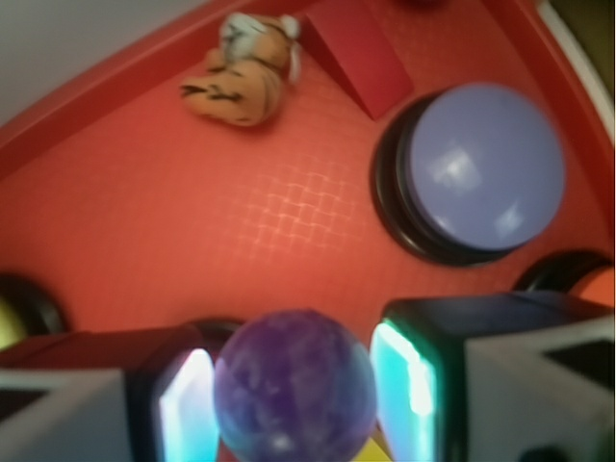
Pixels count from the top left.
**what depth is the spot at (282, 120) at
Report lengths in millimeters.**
167 mm

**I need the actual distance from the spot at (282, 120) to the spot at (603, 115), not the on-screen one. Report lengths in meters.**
0.195 m

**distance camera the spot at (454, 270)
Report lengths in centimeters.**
16.2 cm

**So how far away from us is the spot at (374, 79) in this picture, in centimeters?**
15.8 cm

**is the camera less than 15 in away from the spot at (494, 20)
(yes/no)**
yes

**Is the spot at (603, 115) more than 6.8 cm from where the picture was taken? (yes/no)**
yes

